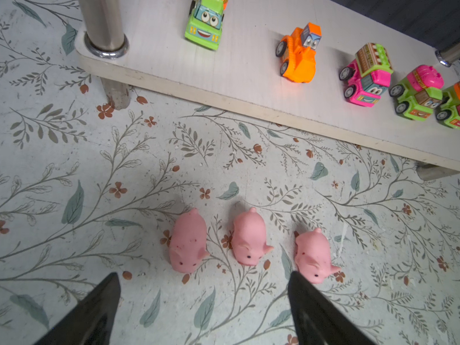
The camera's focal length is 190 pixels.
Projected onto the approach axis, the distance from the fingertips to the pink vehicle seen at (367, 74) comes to 14.6 centimeters.
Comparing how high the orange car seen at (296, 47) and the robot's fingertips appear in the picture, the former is higher.
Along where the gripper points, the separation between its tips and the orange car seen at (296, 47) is 14.3 centimeters.
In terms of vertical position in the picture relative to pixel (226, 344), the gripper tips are further up.
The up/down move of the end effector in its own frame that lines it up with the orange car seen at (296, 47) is 10.4 centimeters up.
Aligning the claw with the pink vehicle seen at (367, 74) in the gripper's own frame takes 16.3 centimeters right and 8.3 centimeters up.
